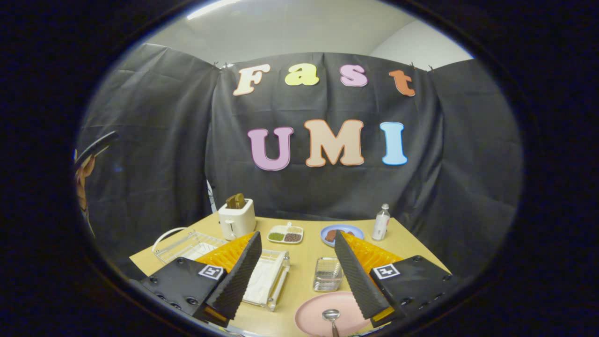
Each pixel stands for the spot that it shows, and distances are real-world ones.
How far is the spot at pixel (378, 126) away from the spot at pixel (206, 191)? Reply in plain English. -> Measured in 3D, the distance from the spot at pixel (378, 126) to the spot at pixel (206, 191) is 129.7 cm.
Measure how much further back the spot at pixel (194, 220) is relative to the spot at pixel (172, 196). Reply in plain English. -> How much farther the spot at pixel (194, 220) is than the spot at pixel (172, 196) from the camera: 13.9 cm.
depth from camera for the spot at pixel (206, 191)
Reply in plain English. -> In camera coordinates, the spot at pixel (206, 191) has a depth of 99.5 cm.
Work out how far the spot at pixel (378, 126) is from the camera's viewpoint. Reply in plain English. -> Looking through the camera, the spot at pixel (378, 126) is about 80.3 cm away.
